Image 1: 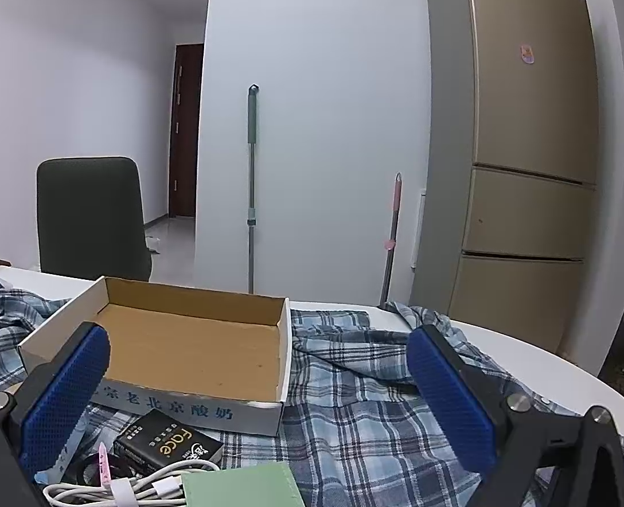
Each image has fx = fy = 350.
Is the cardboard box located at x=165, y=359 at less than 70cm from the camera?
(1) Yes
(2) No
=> (1)
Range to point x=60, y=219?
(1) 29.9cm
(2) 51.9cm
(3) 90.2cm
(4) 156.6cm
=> (3)
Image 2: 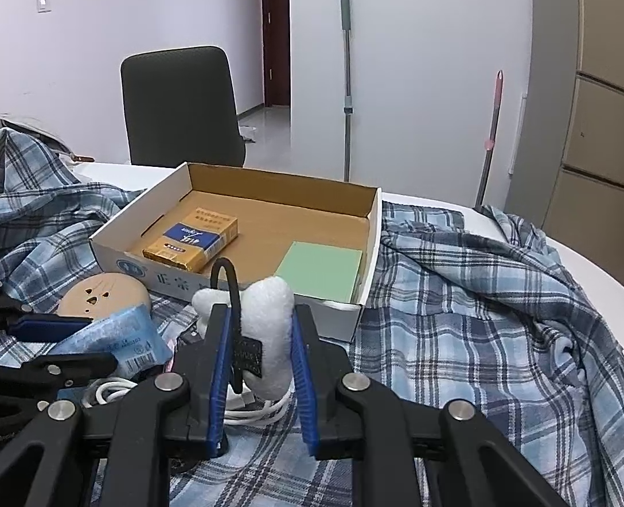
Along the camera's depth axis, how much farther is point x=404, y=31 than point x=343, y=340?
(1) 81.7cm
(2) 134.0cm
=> (1)
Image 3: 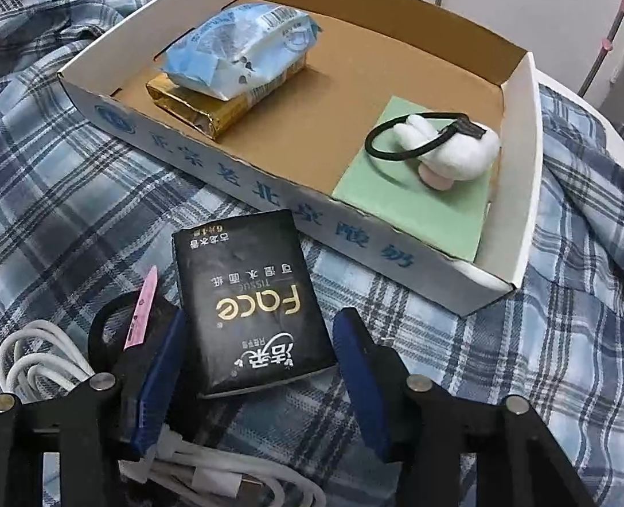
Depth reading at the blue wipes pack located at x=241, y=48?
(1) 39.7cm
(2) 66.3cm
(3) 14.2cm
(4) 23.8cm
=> (3)
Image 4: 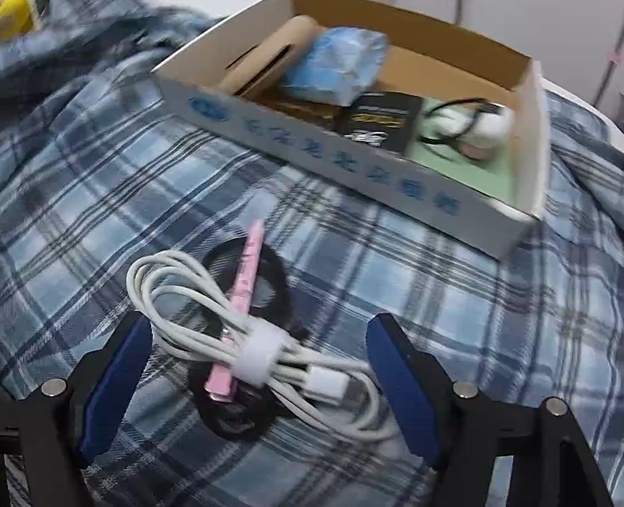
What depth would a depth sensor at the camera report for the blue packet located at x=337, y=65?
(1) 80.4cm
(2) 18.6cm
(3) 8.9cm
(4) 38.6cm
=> (2)
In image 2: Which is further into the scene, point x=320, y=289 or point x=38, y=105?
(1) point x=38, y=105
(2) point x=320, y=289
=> (1)
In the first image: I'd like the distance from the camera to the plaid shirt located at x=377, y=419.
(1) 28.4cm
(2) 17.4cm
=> (1)
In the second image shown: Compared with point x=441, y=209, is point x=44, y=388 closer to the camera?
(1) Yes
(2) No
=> (1)
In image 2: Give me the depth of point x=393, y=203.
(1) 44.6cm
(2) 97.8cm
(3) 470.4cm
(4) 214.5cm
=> (1)
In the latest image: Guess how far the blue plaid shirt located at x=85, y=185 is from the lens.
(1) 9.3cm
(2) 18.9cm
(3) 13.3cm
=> (2)
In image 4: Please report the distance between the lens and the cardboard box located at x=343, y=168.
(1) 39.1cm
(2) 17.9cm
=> (2)
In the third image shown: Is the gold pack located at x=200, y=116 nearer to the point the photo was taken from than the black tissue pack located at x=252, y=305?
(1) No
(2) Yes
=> (1)
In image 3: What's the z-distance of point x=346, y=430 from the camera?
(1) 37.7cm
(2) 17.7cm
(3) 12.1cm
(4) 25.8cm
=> (3)
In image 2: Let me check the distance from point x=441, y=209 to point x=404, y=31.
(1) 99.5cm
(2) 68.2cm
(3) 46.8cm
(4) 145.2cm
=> (1)
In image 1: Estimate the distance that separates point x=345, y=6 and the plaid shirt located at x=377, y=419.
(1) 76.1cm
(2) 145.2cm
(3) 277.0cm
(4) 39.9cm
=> (2)
